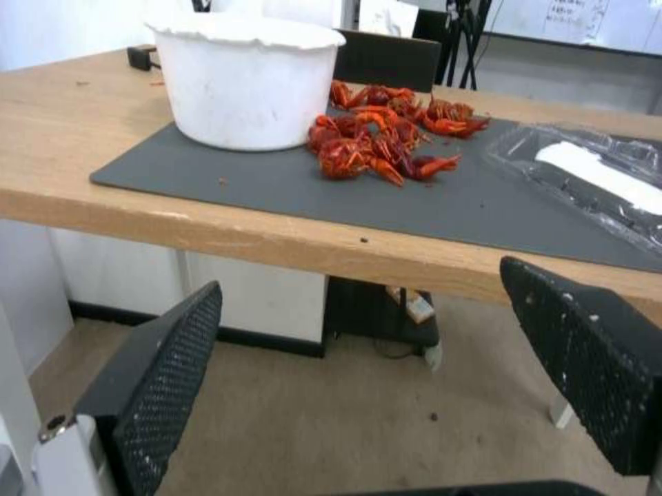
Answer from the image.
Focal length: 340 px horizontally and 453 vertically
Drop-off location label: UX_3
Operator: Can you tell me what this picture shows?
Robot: A robot's gripper faces a wooden table where a pile of red crayfish sits on a dark grey mat, between a white tub and a clear plastic package.
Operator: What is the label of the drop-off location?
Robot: UX_3
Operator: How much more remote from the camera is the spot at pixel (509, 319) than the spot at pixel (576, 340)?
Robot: 139.6 cm
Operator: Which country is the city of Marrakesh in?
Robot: Morocco
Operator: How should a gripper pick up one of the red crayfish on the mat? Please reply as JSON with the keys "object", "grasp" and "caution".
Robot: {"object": "red crayfish", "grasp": "close gently around the sides of the body", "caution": "avoid squeezing hard or pulling on the claws, which could break off"}
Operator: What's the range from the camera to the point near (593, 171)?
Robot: 34.8 cm
